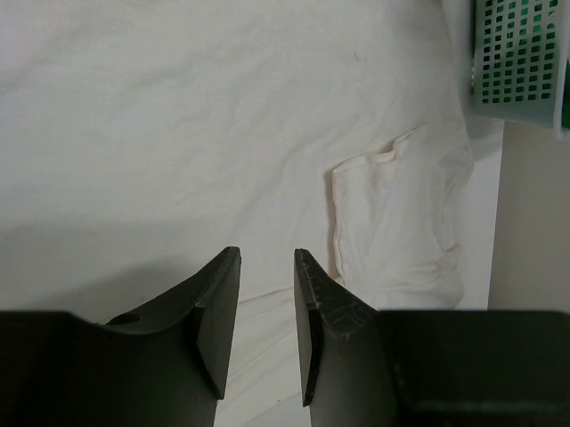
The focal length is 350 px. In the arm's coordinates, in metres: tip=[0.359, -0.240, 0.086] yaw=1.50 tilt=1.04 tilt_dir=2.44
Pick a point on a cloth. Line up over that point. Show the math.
Cloth: at (175, 131)
Spot straight below the gripper: (181, 235)
Error right in the image ≈ -0.003 m
Error up in the image ≈ 0.058 m
Image right, in the arm's axes = (cos(yaw), sin(yaw)) = (cos(1.50), sin(1.50)) = (0.071, 0.997)
Image up, in the arm's axes = (-sin(yaw), cos(yaw)) = (-0.997, 0.071)
Move = error right × image right + error up × image up = -0.003 × (0.071, 0.997) + 0.058 × (-0.997, 0.071) = (-0.058, 0.001) m
New position = tip + move = (0.359, -0.240) + (-0.058, 0.001) = (0.301, -0.239) m
Distance to move = √((-0.058)² + 0.001²) = 0.058 m
Already lined up (within 0.02 m)? 0.058 ≥ 0.02, so no
